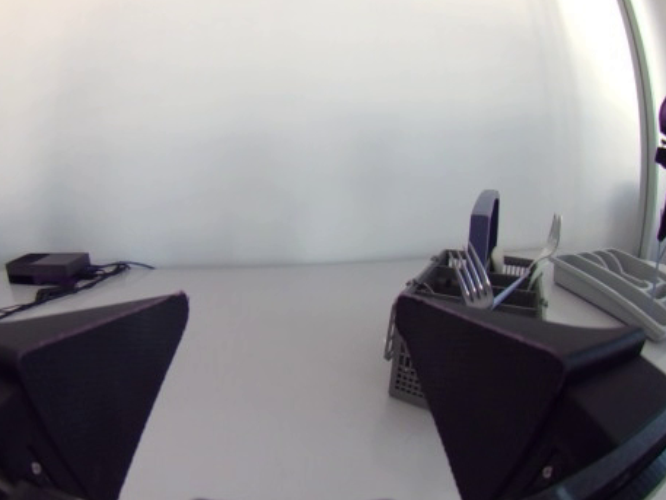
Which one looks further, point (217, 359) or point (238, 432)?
point (217, 359)

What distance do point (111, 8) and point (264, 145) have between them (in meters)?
0.615

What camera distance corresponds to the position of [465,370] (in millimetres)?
71

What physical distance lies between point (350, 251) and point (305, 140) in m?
0.292

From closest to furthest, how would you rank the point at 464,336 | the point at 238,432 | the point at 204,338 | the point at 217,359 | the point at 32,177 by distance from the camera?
the point at 464,336
the point at 238,432
the point at 217,359
the point at 204,338
the point at 32,177

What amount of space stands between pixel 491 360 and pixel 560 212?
1115 mm

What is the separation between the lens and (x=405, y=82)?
0.739m

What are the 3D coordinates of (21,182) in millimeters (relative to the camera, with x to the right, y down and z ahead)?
(-917, -184, 638)

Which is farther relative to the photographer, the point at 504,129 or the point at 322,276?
the point at 504,129

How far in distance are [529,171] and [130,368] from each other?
3.429 feet

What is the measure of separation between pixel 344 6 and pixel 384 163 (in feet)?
1.384

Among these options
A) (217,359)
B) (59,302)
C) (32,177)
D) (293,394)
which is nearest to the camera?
(293,394)

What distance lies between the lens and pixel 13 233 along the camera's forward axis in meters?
0.669

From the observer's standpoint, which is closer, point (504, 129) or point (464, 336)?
point (464, 336)

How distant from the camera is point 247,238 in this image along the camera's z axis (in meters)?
0.783

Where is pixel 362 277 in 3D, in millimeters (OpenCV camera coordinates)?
(64, 60, 714)

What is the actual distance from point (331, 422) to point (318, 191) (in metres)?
0.570

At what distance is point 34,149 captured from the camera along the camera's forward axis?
24.56 inches

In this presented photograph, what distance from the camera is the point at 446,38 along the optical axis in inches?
28.37

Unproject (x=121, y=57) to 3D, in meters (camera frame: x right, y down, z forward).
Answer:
(-0.530, -0.493, 0.613)

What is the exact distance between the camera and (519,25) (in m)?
0.731

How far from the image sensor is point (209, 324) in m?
0.496

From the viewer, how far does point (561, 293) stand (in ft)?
1.858
